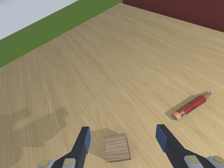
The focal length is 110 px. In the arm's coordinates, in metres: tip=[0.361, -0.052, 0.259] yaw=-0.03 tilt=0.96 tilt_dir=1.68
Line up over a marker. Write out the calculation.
Marker: pixel (190, 106)
Going straight down, the gripper lands at: (133, 151)
Offset right in the picture ≈ 0.137 m
Offset up in the picture ≈ 0.079 m
Picture right, in the arm's axes = (cos(yaw), sin(yaw)) = (cos(-0.03), sin(-0.03)) = (1.000, -0.030)
Picture up, in the arm's axes = (-sin(yaw), cos(yaw)) = (0.030, 1.000)
Move = offset right × picture right + offset up × picture up = 0.137 × (1.000, -0.030) + 0.079 × (0.030, 1.000) = (0.139, 0.075) m
New position = tip + move = (0.361, -0.052) + (0.139, 0.075) = (0.500, 0.023) m
Distance to move = √(0.139² + 0.075²) = 0.158 m
Lined up before moving (within 0.02 m)? 0.158 ≥ 0.02, so no
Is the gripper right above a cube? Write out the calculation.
Cube: pixel (117, 148)
Going straight down, the gripper lands at: (133, 151)
Offset right in the picture ≈ -0.028 m
Offset up in the picture ≈ 0.002 m
Picture right, in the arm's axes = (cos(yaw), sin(yaw)) = (cos(-0.03), sin(-0.03)) = (1.000, -0.030)
Picture up, in the arm's axes = (-sin(yaw), cos(yaw)) = (0.030, 1.000)
Move = offset right × picture right + offset up × picture up = -0.028 × (1.000, -0.030) + 0.002 × (0.030, 1.000) = (-0.028, 0.003) m
New position = tip + move = (0.361, -0.052) + (-0.028, 0.003) = (0.333, -0.049) m
Distance to move = √((-0.028)² + 0.003²) = 0.028 m
Lined up (within 0.02 m)? 0.028 ≥ 0.02, so no
